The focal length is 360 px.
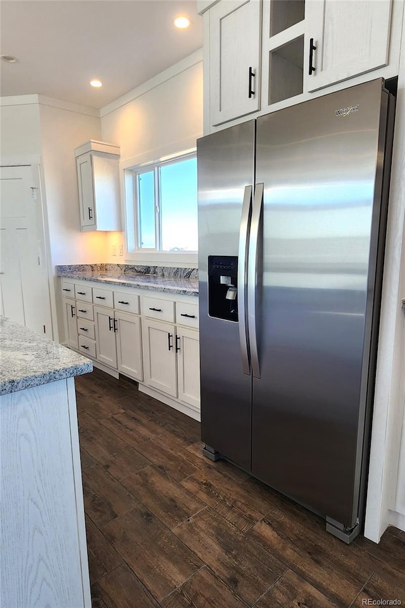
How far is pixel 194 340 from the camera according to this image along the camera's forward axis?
2.41m

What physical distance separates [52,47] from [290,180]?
8.21 feet

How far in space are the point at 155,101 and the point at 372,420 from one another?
324cm

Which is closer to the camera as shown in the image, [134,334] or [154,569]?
[154,569]

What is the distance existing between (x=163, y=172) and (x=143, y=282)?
130 centimetres

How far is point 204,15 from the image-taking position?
6.24 ft

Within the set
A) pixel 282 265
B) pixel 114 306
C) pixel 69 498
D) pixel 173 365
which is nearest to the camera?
pixel 69 498

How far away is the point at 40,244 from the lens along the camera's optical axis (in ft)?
13.2

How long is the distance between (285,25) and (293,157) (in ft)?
2.42

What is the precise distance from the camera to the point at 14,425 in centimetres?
94

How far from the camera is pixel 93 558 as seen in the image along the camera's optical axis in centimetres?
148

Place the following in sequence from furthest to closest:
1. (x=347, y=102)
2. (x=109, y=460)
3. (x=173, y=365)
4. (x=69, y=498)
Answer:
1. (x=173, y=365)
2. (x=109, y=460)
3. (x=347, y=102)
4. (x=69, y=498)

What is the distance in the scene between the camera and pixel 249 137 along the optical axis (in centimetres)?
163

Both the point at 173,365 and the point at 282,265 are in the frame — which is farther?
the point at 173,365

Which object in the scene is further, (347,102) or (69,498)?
(347,102)

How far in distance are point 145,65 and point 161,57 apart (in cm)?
19

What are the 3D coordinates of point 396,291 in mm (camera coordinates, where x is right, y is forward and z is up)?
(747, 1384, 48)

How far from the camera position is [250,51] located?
169cm

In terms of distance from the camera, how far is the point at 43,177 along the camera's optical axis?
153 inches

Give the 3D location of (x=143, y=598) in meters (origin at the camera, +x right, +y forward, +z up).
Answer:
(-0.21, 1.31, -1.07)

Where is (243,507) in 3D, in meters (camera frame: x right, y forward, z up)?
(0.20, 1.75, -0.99)

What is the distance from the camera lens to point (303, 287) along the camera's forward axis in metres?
1.50

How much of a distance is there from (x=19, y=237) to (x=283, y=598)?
404 centimetres
